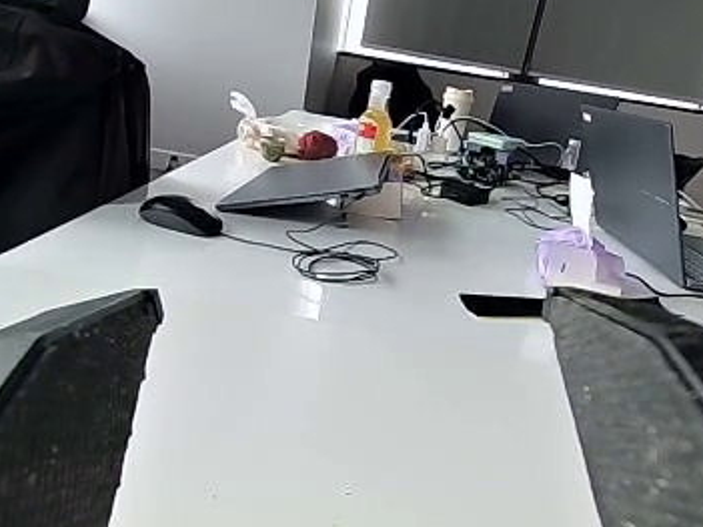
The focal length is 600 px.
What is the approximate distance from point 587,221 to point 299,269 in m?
0.380

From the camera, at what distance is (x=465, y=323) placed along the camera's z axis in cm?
62.8

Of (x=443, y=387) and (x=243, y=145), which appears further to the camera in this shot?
(x=243, y=145)

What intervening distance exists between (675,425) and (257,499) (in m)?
0.308

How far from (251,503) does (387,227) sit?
2.025 feet

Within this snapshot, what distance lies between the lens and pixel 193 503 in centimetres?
32.4

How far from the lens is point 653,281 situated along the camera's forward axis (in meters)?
0.868

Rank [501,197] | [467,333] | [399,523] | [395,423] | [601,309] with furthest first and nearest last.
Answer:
[501,197]
[467,333]
[395,423]
[399,523]
[601,309]

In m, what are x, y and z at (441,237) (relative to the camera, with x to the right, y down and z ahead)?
(0.135, -0.039, 0.911)

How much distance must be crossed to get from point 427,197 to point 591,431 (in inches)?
42.54

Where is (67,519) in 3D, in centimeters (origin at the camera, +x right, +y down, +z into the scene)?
(-3.4, 3.1, 7.2)

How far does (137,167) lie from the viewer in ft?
2.889

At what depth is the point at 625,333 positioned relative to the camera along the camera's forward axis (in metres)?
0.076

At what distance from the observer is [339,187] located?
2.744ft

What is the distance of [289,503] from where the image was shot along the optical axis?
338mm

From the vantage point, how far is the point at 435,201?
1.124 metres

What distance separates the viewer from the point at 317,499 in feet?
1.134

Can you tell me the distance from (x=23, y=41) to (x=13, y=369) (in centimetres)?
78.2

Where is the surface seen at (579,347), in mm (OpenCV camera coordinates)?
(33, 12, 90)

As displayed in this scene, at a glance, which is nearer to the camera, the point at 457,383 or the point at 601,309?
the point at 601,309

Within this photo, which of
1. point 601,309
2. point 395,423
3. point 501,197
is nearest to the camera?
point 601,309

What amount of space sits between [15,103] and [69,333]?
2.494ft

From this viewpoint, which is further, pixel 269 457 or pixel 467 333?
pixel 467 333
